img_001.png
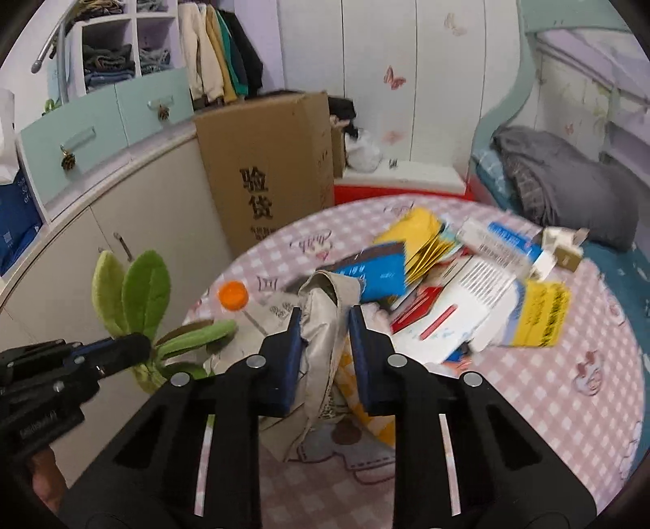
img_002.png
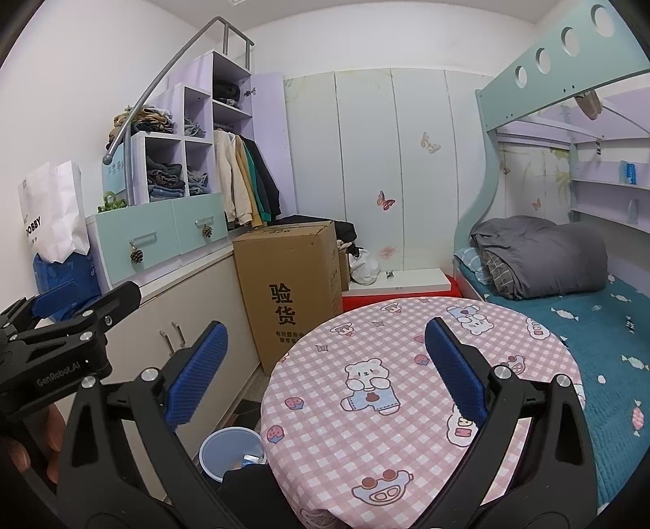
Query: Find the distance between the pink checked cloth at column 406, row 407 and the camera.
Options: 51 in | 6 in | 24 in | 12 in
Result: 12 in
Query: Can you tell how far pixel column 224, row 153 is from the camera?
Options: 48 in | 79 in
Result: 48 in
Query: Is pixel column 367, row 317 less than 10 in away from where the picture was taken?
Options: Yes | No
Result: No
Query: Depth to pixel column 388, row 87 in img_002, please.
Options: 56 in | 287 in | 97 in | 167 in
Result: 56 in
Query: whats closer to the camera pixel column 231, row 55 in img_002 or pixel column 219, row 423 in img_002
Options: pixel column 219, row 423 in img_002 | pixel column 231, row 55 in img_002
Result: pixel column 219, row 423 in img_002
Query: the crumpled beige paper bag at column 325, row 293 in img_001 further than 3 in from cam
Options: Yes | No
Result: Yes
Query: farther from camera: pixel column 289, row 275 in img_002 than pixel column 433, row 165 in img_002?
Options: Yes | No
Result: No
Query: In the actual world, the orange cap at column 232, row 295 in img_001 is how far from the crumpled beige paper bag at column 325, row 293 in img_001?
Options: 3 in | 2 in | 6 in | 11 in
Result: 6 in
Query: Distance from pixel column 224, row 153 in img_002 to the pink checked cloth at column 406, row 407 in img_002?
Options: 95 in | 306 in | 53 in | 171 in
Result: 53 in
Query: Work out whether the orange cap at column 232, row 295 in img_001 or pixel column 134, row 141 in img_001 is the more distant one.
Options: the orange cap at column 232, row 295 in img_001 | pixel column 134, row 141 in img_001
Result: pixel column 134, row 141 in img_001
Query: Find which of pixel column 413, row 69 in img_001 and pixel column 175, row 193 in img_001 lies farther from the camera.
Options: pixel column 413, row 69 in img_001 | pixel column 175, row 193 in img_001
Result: pixel column 413, row 69 in img_001
